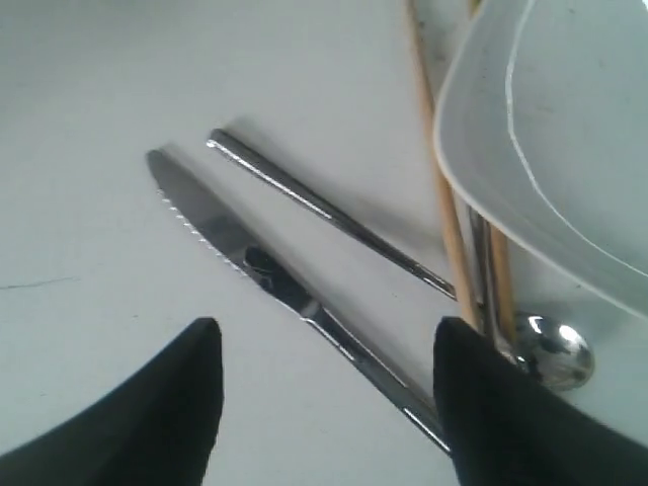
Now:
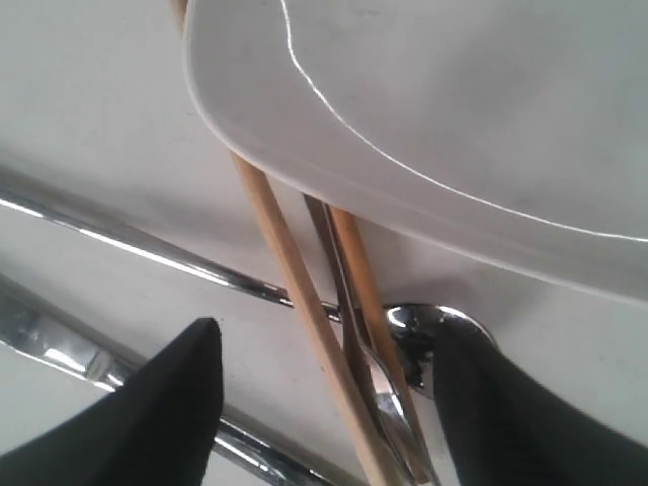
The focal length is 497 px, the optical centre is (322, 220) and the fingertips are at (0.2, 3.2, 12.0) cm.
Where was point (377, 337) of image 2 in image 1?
[508, 334]
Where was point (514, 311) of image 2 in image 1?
[605, 333]
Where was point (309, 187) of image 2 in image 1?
[494, 217]
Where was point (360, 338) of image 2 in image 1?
[497, 332]
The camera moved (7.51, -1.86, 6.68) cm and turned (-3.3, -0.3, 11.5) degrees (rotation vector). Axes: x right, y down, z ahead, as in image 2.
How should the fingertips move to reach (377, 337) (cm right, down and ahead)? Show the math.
Match in image 1: (508, 334)
Lens distortion: small
Corrected for the turn = (508, 334) rotated by (3.3, 0.3, -11.5) degrees = (525, 265)
Disparity in x = 525 - 377 = 148 px
Pixels from centre = 525 - 322 = 203 px
Depth = (focal length · move right - pixels from centre · move ahead) / disparity = (497 · 7.51 - 203 · 6.68) / 148 = (3732.47 - 1356.04) / 148 = 2376.43 / 148 = 16.1 cm
Right of the camera = (x - centre x) · depth / focal length = (377 - 322) · 16.1 / 497 = 1.8 cm
Down from the camera = (y - centre y) · depth / focal length = (337 - 220) · 16.1 / 497 = 3.8 cm
Offset = (right, down, depth) - fingertips = (1.8, 3.8, 16.1) - (0.2, 3.2, 12.0) = (1.6, 0.6, 4.1) cm
Would closing now pinch that exact spot? no
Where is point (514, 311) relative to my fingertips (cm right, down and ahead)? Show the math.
Match in image 1: (605, 333)
Lens distortion: small
Corrected for the turn = (605, 333) rotated by (3.3, 0.3, -11.5) degrees = (620, 245)
Disparity in x = 620 - 514 = 106 px
Pixels from centre = 620 - 322 = 298 px
Depth = (focal length · move right - pixels from centre · move ahead) / disparity = (497 · 7.51 - 298 · 6.68) / 106 = (3732.47 - 1990.64) / 106 = 1741.83 / 106 = 16.4 cm
Right of the camera = (x - centre x) · depth / focal length = (514 - 322) · 16.4 / 497 = 6.3 cm
Down from the camera = (y - centre y) · depth / focal length = (311 - 220) · 16.4 / 497 = 3.0 cm
Offset = (right, down, depth) - fingertips = (6.3, 3.0, 16.4) - (0.2, 3.2, 12.0) = (6.1, -0.2, 4.4) cm
Would closing now pinch that exact spot? no
